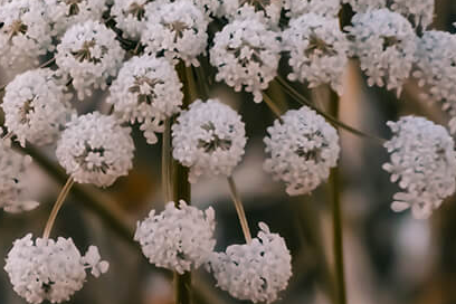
Roughly how long would you say the small white floret at pixel (50, 267) is (centimetres)?
Answer: 1.1
Using depth, how far is the small white floret at pixel (50, 267) from the queen anne's lace flower at pixel (178, 9) (centimetres)?
Answer: 3.2
What is the distance between the camera and the small white floret at pixel (50, 267) (centimetres)?
Answer: 21.3
